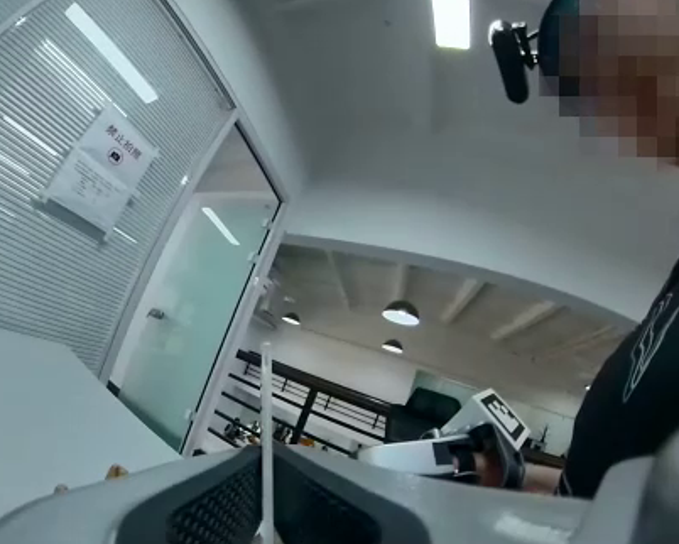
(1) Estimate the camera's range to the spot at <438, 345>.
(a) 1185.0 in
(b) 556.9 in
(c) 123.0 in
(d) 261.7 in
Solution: (d) 261.7 in
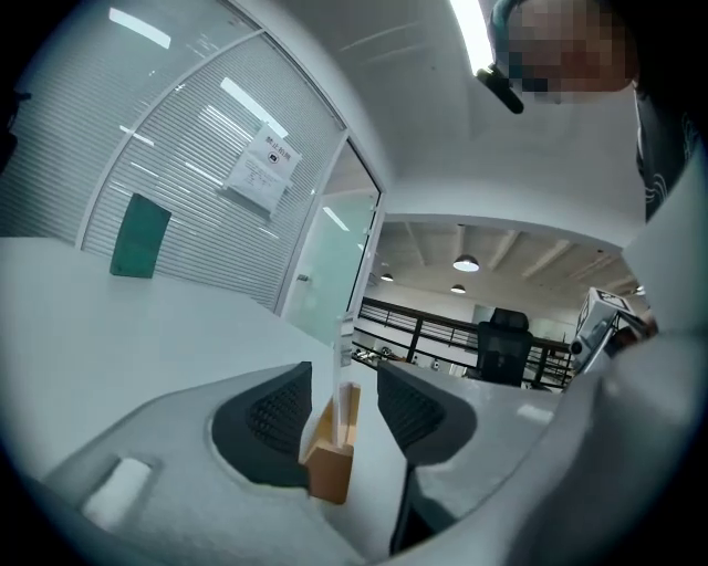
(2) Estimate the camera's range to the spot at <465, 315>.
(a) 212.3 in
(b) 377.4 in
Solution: (a) 212.3 in
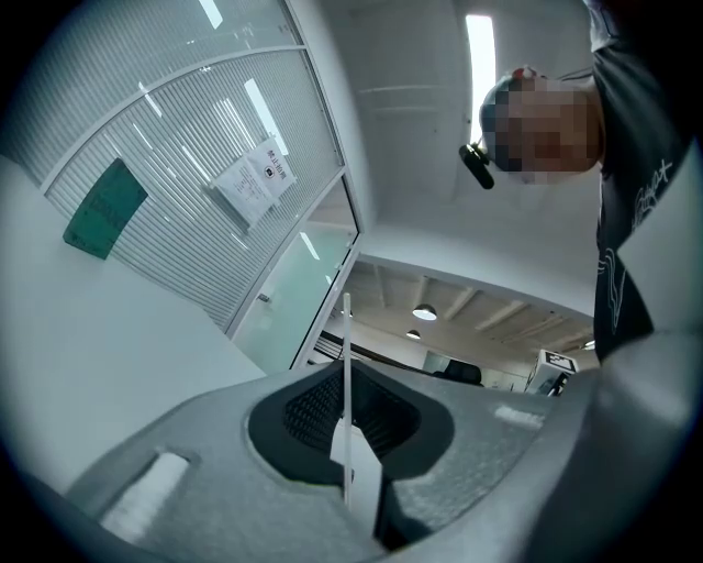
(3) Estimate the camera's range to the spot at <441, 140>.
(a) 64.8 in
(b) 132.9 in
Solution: (a) 64.8 in
